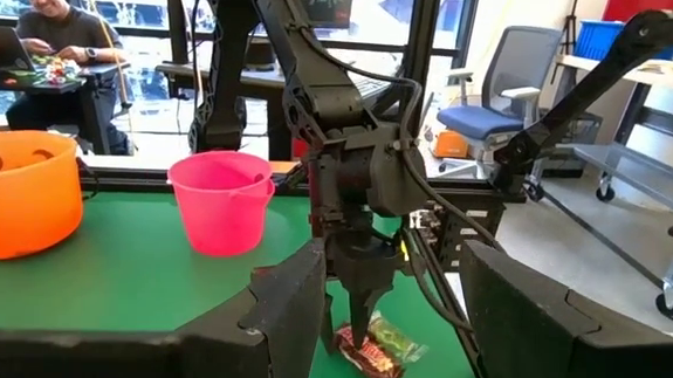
Input: Estimate the camera's range to pixel (579, 176). Reply in plain English.
Output: It's about 3.094 m away.
Input: What depth would a depth sensor at the camera report for pixel (262, 199)? Reply in plain English.
Output: 0.544 m.
Input: Tell me whether pixel (293, 245) is closer to the camera than pixel (162, 361). Write 1 for yes and 0 for no.
Output: 0
Input: Report the depth value at pixel (419, 16). Reply in plain English.
Output: Roughly 0.619 m from the viewpoint.
Input: Guess how far pixel (418, 151) is from the lens. Reply in plain English.
Output: Pixel (418, 151) sits about 0.325 m away.
